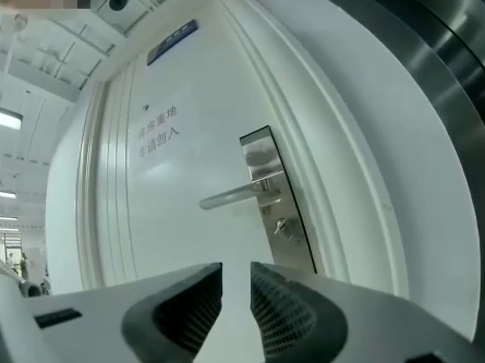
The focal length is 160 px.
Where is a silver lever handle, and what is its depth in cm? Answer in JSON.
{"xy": [259, 190], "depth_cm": 25.6}
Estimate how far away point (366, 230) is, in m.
0.19
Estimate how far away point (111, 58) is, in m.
0.94
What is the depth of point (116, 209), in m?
0.53
